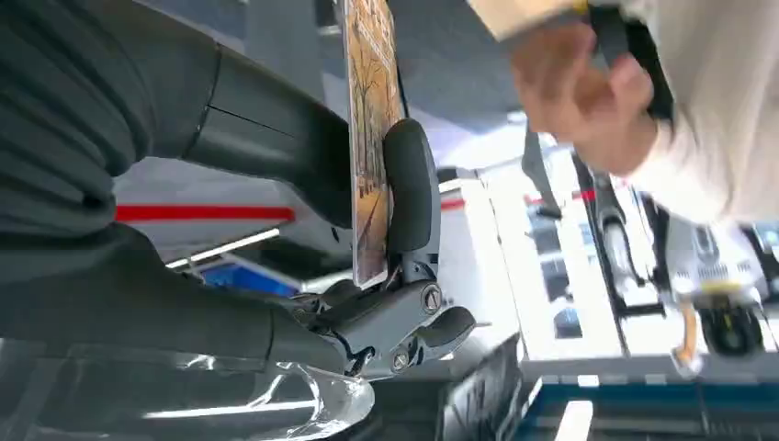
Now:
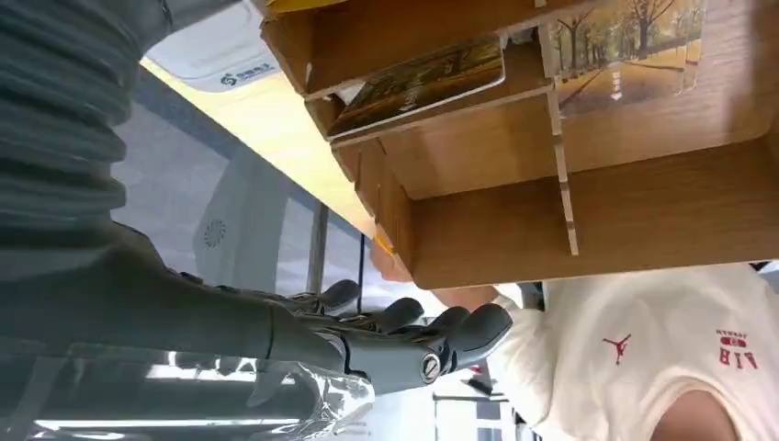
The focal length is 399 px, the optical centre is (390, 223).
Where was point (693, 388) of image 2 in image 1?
out of view
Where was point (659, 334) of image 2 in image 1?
out of view
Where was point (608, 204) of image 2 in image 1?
out of view
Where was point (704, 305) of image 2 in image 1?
out of view
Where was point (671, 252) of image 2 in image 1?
out of view
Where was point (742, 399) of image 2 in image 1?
out of view
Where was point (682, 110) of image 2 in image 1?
out of view
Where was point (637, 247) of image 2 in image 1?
out of view
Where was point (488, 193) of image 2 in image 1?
out of view
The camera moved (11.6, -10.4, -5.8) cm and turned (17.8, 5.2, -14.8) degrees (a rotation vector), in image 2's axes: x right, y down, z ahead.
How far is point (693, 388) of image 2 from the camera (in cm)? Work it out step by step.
Same point in image 1: out of view, so can't triangulate
Depth by eye ≈ 69.9 cm
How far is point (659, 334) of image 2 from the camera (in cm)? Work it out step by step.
Same point in image 1: out of view, so can't triangulate
Depth by eye ≈ 74.3 cm
